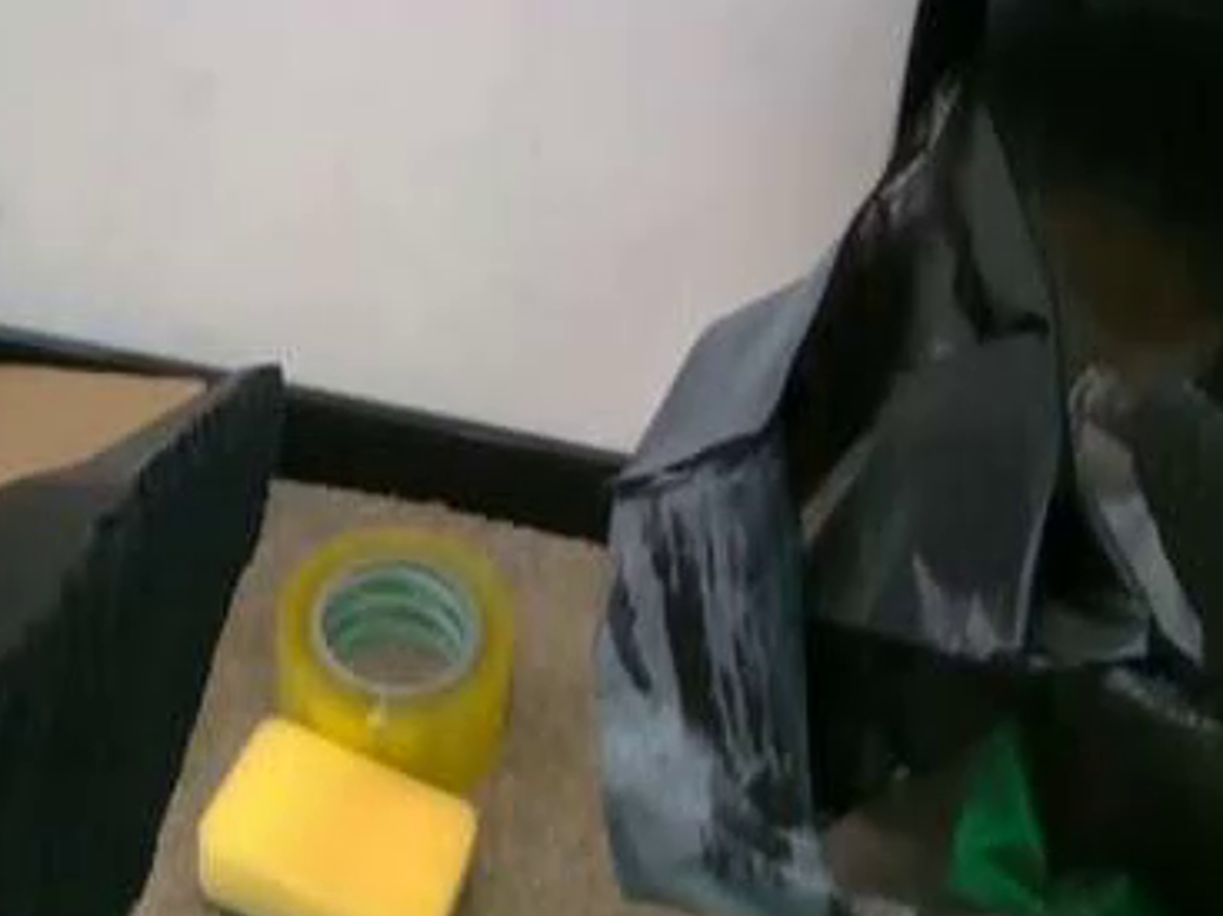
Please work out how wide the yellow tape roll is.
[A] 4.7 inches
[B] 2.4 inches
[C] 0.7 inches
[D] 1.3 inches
A
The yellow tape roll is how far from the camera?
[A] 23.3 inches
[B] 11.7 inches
A
